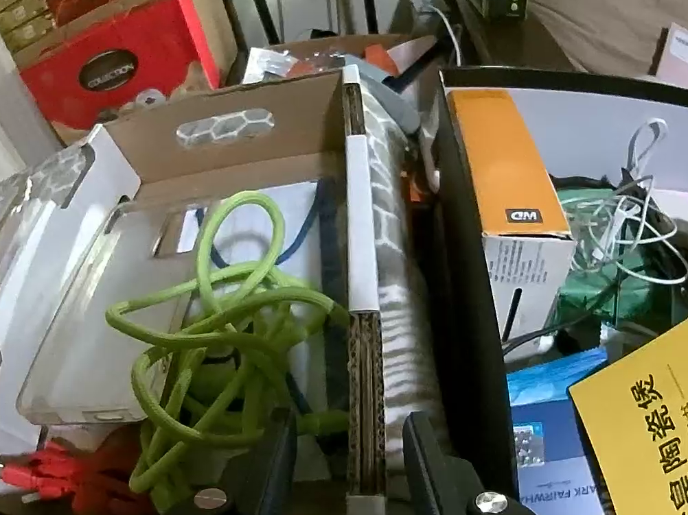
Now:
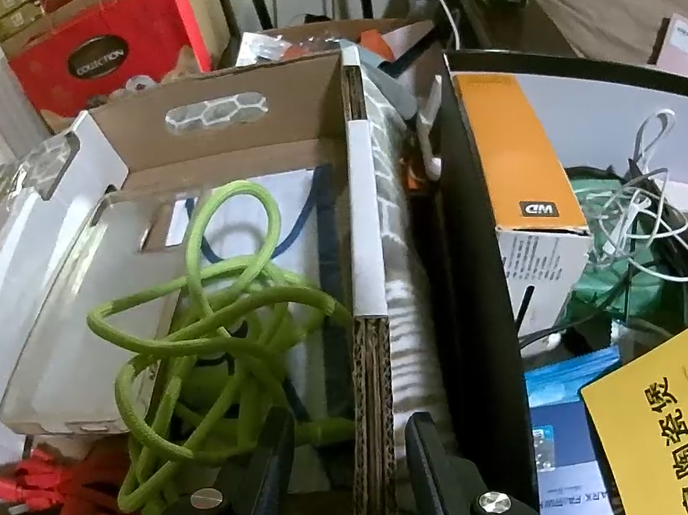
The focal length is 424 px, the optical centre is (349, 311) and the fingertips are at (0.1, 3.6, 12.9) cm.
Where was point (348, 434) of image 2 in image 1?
[345, 423]
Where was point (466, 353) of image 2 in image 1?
[459, 355]
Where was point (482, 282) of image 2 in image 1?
[472, 286]
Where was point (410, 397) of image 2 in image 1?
[405, 393]
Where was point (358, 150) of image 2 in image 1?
[355, 163]
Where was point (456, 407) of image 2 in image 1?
[450, 406]
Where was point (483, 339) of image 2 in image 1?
[474, 340]
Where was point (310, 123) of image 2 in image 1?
[314, 137]
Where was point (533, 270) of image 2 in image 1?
[520, 274]
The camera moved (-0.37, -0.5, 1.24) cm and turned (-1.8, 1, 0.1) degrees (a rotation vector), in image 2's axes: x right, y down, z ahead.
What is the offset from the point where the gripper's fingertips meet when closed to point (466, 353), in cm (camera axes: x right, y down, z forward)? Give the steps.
In image 1: (459, 355)
Lens distortion: small
Corrected for the turn = (459, 355) rotated by (1.8, -1, -0.1) degrees = (451, 341)
Shift in x = 451 − 466 = -15 px
Pixels from centre = 451 − 349 = 102 px
Depth = (focal length × move right − pixels from centre × move ahead) ÷ shift = (424 × (-0.37) − 102 × 1.24) ÷ (-15) = (-156.88 − 126.48) ÷ (-15) = -283.36 ÷ (-15) = 18.9 cm
Right of the camera ≈ 5.4 cm
Down from the camera ≈ 1.9 cm
From the fingertips = (right, down, depth) − fingertips = (5.4, 1.9, 18.9) − (0.1, 3.6, 12.9) = (5.3, -1.7, 6.0) cm
Between the fingers? no
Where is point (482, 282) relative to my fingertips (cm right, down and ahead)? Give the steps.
In image 1: (472, 286)
Lens distortion: small
Corrected for the turn = (472, 286) rotated by (1.8, -1, -0.1) degrees = (464, 273)
Shift in x = 464 − 482 = -18 px
Pixels from centre = 464 − 349 = 115 px
Depth = (focal length × move right − pixels from centre × move ahead) ÷ shift = (424 × (-0.37) − 115 × 1.24) ÷ (-18) = (-156.88 − 142.6) ÷ (-18) = -299.48 ÷ (-18) = 16.6 cm
Right of the camera ≈ 5.5 cm
Down from the camera ≈ -1.2 cm
From the fingertips = (right, down, depth) − fingertips = (5.5, -1.2, 16.6) − (0.1, 3.6, 12.9) = (5.4, -4.8, 3.7) cm
Between the fingers? no
